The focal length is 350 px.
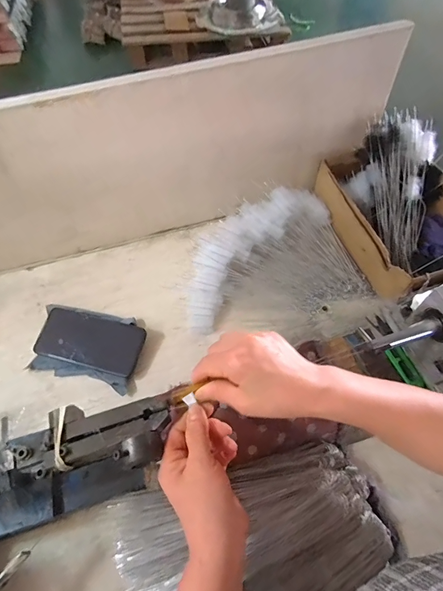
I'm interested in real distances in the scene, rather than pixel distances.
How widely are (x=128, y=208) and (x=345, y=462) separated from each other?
497 mm

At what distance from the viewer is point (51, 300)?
607mm

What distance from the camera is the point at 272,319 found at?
57.8 centimetres

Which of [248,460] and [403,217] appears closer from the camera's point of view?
[248,460]

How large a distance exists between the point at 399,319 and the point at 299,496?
25.6cm

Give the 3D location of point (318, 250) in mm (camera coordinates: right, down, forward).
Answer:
(168, -79, 614)

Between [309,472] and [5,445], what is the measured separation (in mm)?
321

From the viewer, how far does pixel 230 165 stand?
0.60 metres

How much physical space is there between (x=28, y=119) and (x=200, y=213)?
27.7 cm

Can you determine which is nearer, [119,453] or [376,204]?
[119,453]

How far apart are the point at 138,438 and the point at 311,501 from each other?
21.6cm

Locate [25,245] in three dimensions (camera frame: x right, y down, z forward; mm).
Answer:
(-343, -87, 623)

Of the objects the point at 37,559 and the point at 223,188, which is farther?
the point at 223,188

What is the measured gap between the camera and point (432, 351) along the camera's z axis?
42.4 centimetres

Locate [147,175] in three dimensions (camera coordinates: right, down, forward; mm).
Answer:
(-112, -181, 537)

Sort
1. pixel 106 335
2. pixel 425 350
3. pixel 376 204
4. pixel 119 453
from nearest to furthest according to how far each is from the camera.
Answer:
1. pixel 119 453
2. pixel 425 350
3. pixel 106 335
4. pixel 376 204

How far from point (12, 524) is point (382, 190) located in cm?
70.1

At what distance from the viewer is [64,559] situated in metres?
0.42

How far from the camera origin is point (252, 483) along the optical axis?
0.41m

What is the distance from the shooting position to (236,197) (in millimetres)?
634

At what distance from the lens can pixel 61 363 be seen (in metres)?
0.54

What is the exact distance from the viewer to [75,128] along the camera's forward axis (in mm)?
466

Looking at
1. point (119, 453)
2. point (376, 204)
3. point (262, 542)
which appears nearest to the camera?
point (119, 453)
